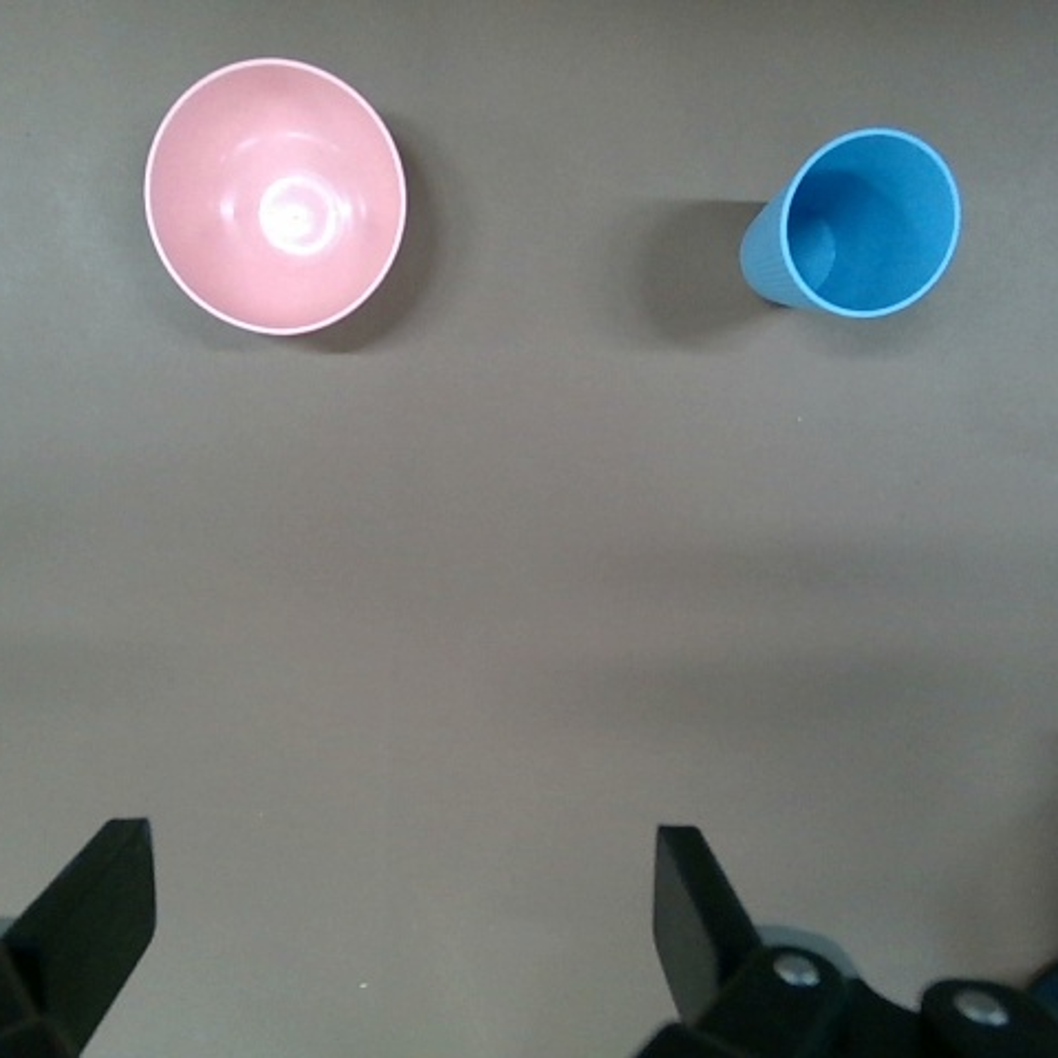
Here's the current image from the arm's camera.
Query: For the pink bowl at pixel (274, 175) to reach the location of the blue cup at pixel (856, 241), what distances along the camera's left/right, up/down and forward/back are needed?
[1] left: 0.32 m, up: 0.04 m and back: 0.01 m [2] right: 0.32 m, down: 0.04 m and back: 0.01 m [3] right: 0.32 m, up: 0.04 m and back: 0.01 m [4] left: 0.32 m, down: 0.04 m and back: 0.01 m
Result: 2
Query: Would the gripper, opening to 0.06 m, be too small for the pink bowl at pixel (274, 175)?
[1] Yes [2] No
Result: 1
